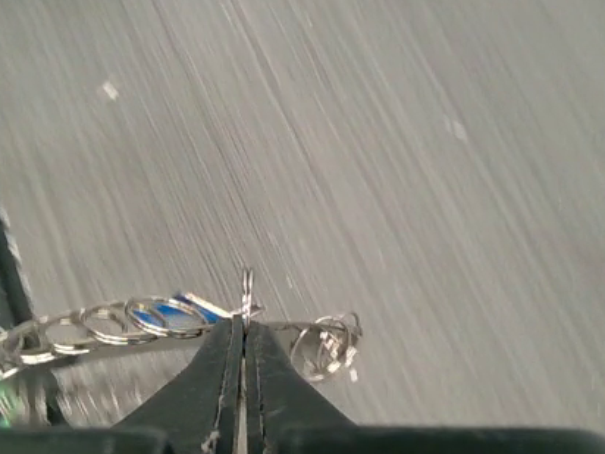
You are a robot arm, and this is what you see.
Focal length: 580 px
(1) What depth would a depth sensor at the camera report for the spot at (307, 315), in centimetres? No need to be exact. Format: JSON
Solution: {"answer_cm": 41}
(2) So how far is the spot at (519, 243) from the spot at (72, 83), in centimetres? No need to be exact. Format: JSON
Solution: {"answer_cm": 38}
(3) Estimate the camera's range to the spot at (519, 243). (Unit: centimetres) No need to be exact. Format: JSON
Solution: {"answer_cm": 49}
